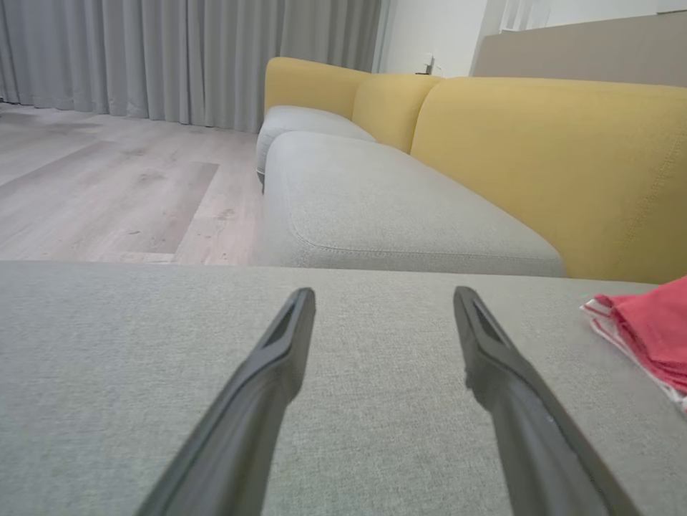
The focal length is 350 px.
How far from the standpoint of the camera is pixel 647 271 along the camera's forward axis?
60.0 cm

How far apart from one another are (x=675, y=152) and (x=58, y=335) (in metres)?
0.832

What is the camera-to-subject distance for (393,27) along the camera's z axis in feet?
9.200

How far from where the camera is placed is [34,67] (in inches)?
114.33

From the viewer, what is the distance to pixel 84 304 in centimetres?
27.5

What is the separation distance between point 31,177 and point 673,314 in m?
2.055

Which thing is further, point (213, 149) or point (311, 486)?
point (213, 149)

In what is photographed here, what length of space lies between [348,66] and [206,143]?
1.592 m

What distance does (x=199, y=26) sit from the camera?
300.9 centimetres

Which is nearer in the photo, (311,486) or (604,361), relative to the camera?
(311,486)

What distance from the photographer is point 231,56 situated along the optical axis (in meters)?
3.145

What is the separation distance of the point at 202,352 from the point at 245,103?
3.506m

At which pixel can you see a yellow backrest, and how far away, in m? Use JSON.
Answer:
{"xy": [569, 158], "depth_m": 0.709}

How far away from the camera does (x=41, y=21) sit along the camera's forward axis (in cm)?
279.4

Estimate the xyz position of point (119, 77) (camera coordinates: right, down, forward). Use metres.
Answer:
(-1.827, -1.479, 3.057)

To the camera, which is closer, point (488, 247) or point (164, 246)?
point (488, 247)

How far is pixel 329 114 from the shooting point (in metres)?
2.329

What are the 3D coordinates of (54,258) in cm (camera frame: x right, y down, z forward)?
(-78.3, 0.2, 101.2)
